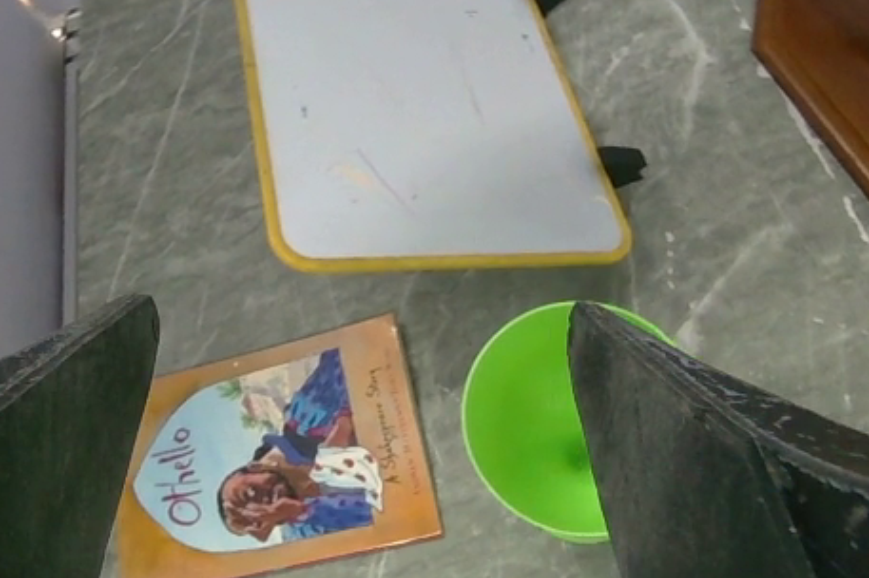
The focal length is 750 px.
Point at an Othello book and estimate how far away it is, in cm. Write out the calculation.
Location: (278, 457)
Edge pixels: (238, 359), (283, 567)
Span in the image = sqrt((283 - 238)**2 + (567 - 359)**2) = 213 px
True span ~ 12.8 cm
Distance from the camera = focal length * true span / span in the image = 750 * 12.8 / 213 = 45.1 cm
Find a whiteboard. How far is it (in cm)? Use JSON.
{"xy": [426, 143], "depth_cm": 41.7}
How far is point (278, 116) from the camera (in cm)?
39.3
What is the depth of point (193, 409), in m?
0.47
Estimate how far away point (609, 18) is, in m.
0.53
